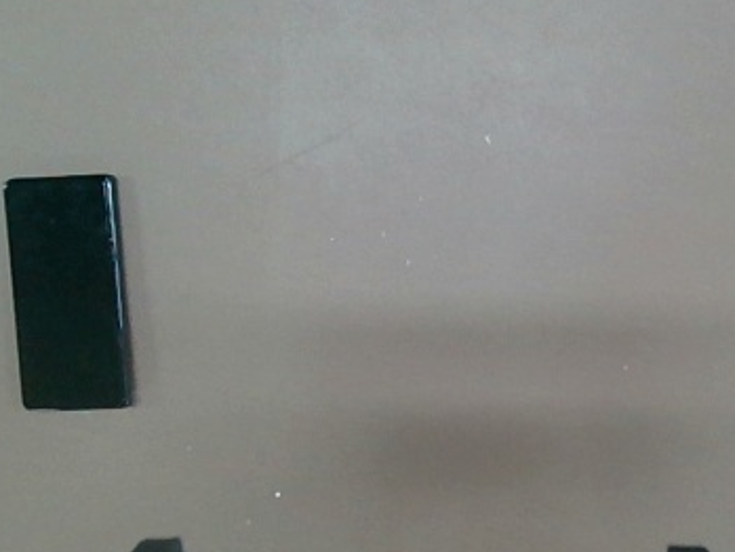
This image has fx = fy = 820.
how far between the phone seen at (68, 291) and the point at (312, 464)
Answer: approx 20.1 centimetres
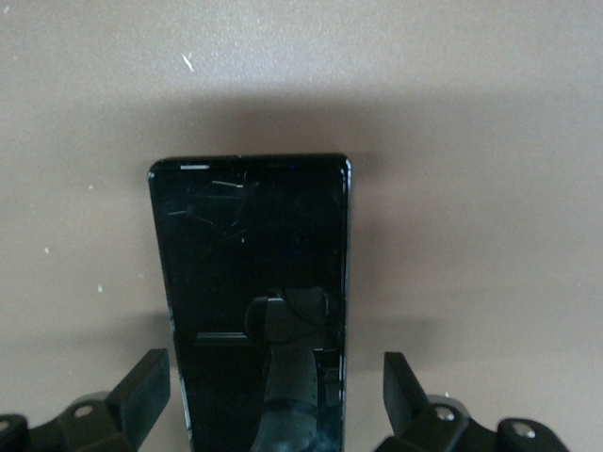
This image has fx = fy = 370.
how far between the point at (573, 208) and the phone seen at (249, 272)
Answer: approx 12.9 centimetres
